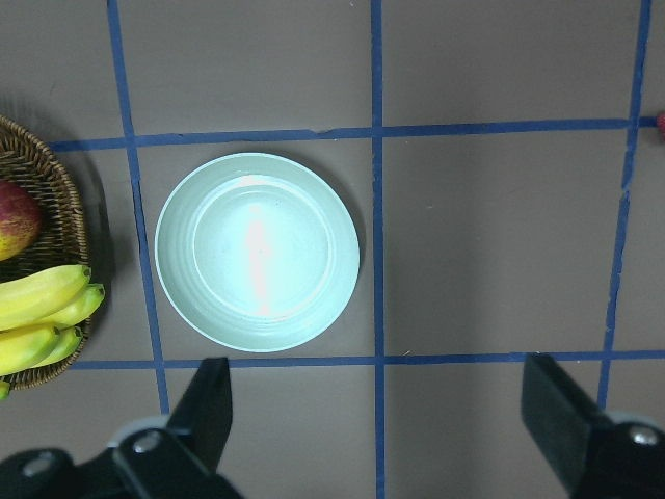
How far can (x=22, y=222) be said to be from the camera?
1.441 ft

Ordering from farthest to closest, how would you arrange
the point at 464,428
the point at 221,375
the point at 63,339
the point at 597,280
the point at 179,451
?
the point at 464,428 → the point at 597,280 → the point at 63,339 → the point at 221,375 → the point at 179,451

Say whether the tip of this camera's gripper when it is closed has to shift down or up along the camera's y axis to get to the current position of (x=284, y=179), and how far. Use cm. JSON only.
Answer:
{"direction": "up", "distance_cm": 10.4}

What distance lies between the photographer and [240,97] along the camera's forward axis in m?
0.46

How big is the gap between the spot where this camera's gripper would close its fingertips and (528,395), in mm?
47

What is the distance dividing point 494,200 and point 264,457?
37.8cm

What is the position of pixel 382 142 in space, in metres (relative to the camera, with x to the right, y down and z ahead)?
(0.040, -0.100, 0.462)

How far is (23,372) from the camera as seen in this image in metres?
0.50

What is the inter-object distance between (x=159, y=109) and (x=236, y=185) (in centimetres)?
10.1

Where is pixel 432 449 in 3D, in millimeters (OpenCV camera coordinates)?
(103, 225, 544)

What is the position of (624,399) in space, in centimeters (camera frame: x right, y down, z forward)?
(30.6, 16.3, 52.2)

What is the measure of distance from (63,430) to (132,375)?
0.371 ft

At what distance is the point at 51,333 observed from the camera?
1.443ft

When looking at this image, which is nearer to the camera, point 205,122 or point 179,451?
point 179,451

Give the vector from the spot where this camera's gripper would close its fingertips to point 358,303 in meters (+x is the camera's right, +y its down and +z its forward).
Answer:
(0.007, 0.018, 0.343)

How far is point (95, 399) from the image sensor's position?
0.54 metres

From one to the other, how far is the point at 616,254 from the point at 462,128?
0.20 meters

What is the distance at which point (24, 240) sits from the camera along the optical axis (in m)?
0.45

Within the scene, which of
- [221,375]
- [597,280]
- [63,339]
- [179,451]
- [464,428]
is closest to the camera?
[179,451]

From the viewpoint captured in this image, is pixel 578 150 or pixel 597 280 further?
pixel 597 280

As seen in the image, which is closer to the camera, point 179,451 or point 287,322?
point 179,451

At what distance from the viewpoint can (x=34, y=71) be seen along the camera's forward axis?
1.493 feet

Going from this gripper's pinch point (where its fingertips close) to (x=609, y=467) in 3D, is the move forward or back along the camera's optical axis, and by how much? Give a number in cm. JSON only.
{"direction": "back", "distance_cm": 7.0}

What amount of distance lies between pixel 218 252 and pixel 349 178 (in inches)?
5.87

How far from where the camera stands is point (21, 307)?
16.04 inches

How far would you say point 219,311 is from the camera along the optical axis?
49.6cm

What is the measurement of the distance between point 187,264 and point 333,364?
18.4 centimetres
